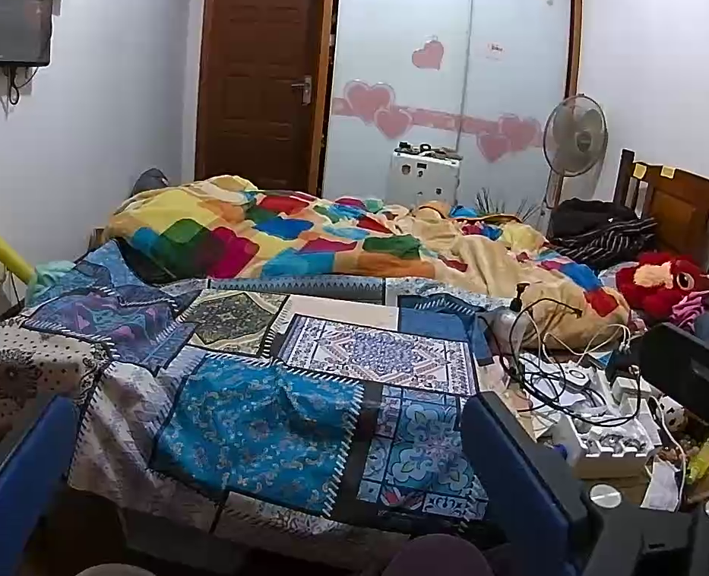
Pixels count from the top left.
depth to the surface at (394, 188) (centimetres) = 233
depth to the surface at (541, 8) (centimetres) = 230
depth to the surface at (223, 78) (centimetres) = 297
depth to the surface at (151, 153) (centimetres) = 259
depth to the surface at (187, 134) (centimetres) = 311
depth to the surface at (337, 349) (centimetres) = 76
